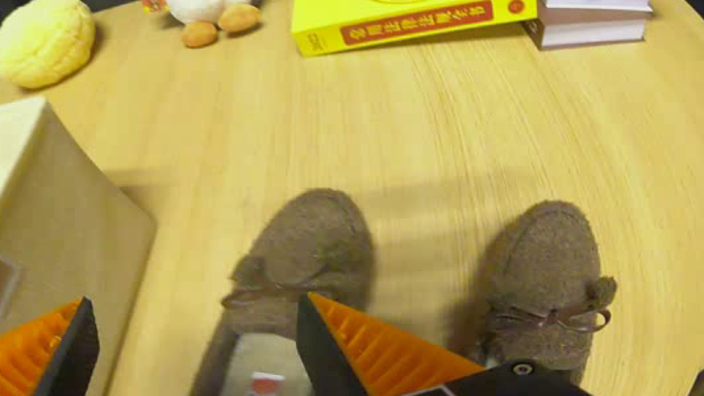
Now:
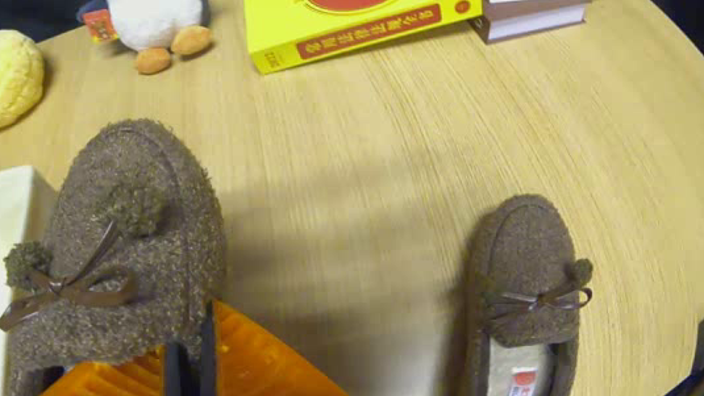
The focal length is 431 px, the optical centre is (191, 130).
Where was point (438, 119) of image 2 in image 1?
[478, 116]
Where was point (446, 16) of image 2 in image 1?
[498, 15]
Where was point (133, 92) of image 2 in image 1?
[176, 63]
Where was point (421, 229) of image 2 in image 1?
[441, 227]
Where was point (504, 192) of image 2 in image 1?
[535, 198]
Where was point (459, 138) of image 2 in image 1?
[497, 139]
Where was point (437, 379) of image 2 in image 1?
out of view
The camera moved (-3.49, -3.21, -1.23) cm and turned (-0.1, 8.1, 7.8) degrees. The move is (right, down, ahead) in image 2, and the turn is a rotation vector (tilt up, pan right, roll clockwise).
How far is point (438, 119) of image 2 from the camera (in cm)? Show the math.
Same point in image 1: (478, 116)
Lens distortion: too large to triangulate
Depth by eye: about 35.5 cm
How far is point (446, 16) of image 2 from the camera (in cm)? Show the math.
Same point in image 1: (498, 15)
Lens distortion: too large to triangulate
Depth by eye: about 37.7 cm
